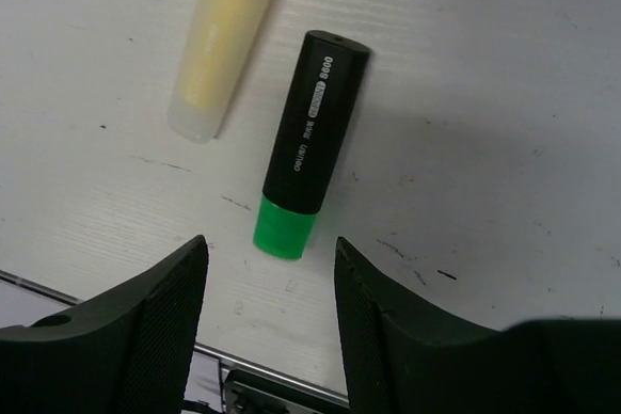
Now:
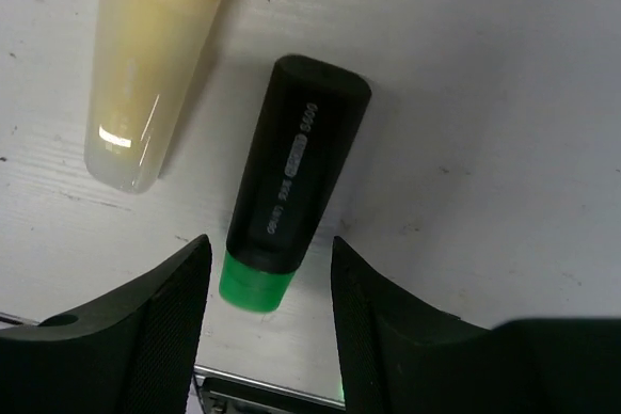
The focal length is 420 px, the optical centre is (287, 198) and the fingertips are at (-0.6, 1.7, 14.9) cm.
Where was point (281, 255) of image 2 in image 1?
[305, 194]
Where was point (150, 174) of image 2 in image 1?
[210, 129]
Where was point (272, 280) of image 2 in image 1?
[299, 220]
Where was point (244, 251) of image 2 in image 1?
[277, 191]
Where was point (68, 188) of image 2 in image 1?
[147, 152]
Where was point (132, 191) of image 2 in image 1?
[197, 141]
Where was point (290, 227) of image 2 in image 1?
[312, 165]
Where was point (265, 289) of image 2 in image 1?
[291, 230]
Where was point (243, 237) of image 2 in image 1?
[276, 177]
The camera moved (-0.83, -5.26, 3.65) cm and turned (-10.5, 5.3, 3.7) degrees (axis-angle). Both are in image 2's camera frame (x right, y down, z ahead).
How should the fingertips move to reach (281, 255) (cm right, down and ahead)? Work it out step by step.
In image 1: (305, 194)
Lens distortion: small
With the camera's turn undone = (305, 194) rotated by (10.5, -5.3, -3.7) degrees = (263, 116)
Parallax in y = 116 − 255 = -139 px
Pixels from centre = 116 − 198 = -82 px
Depth = (focal length × move down − pixels from centre × move ahead) / parallax = (420 × (-5.26) − (-82) × 3.65) / (-139) = (-2209.2 − (-299.3)) / (-139) = -1909.9 / (-139) = 13.7 cm
Right of the camera = (x − centre x) × depth / focal length = (281 − 287) × 13.7 / 420 = -0.2 cm
Down from the camera = (y − centre y) × depth / focal length = (255 − 198) × 13.7 / 420 = 1.9 cm
Offset = (right, down, depth) − fingertips = (-0.2, 1.9, 13.7) − (-0.6, 1.7, 14.9) = (0.4, 0.2, -1.2) cm
Between the fingers? yes
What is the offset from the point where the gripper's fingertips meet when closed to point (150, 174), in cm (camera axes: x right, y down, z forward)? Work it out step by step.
In image 1: (210, 129)
Lens distortion: small
With the camera's turn undone = (210, 129) rotated by (10.5, -5.3, -3.7) degrees = (157, 51)
Parallax in y = 51 − 174 = -123 px
Pixels from centre = 51 − 198 = -147 px
Depth = (focal length × move down − pixels from centre × move ahead) / parallax = (420 × (-5.26) − (-147) × 3.65) / (-123) = (-2209.2 − (-536.55)) / (-123) = -1672.65 / (-123) = 13.6 cm
Right of the camera = (x − centre x) × depth / focal length = (150 − 287) × 13.6 / 420 = -4.4 cm
Down from the camera = (y − centre y) × depth / focal length = (174 − 198) × 13.6 / 420 = -0.8 cm
Offset = (right, down, depth) − fingertips = (-4.4, -0.8, 13.6) − (-0.6, 1.7, 14.9) = (-3.8, -2.5, -1.3) cm
Between the fingers? no
